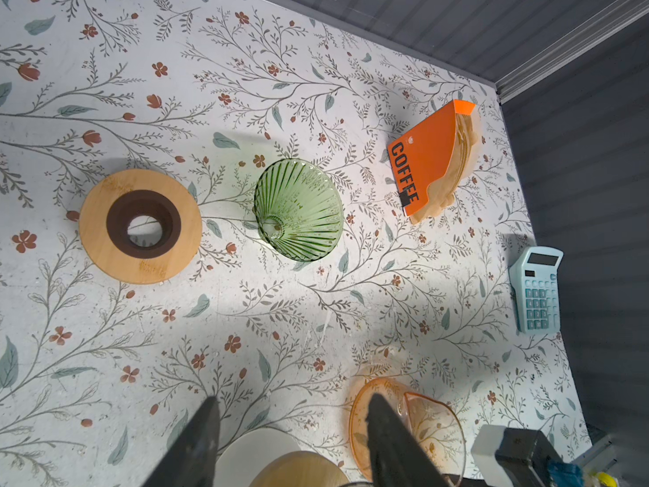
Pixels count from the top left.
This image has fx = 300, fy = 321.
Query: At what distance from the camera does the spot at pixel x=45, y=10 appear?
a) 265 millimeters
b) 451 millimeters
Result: a
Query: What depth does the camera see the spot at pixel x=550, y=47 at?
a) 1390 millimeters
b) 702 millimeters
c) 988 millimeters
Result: b
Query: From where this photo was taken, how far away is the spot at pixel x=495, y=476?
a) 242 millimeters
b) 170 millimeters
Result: a
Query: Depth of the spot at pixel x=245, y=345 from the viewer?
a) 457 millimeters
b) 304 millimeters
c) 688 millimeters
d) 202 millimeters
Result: b
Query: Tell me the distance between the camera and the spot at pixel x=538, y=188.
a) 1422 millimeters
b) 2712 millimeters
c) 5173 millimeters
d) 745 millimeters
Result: d
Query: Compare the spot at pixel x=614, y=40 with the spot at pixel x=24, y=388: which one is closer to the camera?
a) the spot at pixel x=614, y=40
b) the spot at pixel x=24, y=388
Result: b
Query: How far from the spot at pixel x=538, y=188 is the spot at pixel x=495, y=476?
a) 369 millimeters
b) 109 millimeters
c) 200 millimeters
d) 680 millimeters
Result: d
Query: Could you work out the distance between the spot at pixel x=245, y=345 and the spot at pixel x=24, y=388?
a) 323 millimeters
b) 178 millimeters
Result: b
